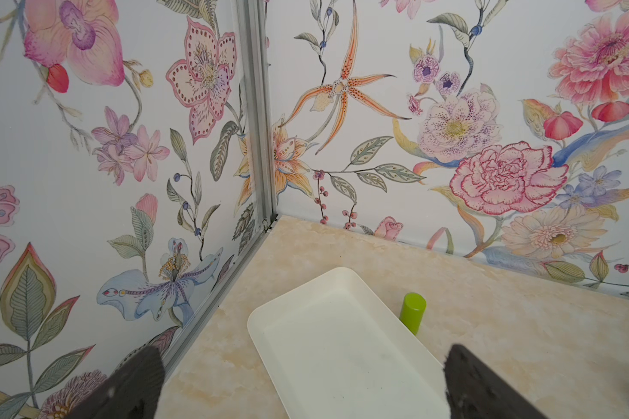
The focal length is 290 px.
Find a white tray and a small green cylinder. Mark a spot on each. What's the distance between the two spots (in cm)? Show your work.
White tray: at (356, 375), depth ≈ 38.1 cm
Small green cylinder: at (413, 308), depth ≈ 39.8 cm
Offset across the image ≈ 11.3 cm
Depth offset = 39.8 − 38.1 = 1.7 cm
Straight-line distance = √(offset across the image² + depth offset²) = √(11.3² + 1.7²) = 11.4 cm
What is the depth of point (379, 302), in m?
0.427
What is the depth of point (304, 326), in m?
0.440
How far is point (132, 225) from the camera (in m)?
0.359
